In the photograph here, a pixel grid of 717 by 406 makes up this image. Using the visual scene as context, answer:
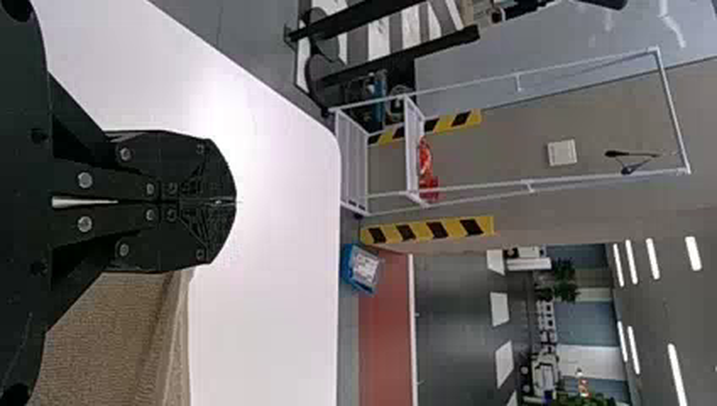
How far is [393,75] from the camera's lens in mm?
2552

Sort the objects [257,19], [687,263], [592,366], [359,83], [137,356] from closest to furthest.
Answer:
1. [137,356]
2. [257,19]
3. [359,83]
4. [687,263]
5. [592,366]

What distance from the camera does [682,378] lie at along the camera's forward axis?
616.5cm

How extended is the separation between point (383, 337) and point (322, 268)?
2.172m

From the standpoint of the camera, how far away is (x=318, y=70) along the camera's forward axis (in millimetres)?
2047

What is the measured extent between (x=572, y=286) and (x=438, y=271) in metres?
12.144

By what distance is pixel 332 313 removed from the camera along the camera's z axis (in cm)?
49.7

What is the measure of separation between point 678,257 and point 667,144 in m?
5.328

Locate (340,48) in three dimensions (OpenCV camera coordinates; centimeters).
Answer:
(-11.9, -101.4, 241.7)

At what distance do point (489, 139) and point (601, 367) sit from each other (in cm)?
1454.3

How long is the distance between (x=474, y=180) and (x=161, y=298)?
1904mm

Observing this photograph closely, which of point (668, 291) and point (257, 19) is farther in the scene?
point (668, 291)

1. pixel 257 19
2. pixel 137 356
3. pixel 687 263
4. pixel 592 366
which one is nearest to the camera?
pixel 137 356

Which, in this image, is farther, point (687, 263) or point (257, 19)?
point (687, 263)

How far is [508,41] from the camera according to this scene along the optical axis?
7.038ft

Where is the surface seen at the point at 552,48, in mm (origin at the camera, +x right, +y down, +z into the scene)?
(1073, -850, 2014)

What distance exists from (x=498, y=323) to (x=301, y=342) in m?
6.814

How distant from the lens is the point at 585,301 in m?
13.410

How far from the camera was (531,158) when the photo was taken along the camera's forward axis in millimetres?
1896

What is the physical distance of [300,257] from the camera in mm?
453

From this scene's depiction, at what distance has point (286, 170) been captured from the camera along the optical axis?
0.453 metres

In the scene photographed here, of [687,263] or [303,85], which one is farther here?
[687,263]

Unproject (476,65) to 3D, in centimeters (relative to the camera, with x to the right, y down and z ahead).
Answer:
(71.1, -82.7, 221.1)
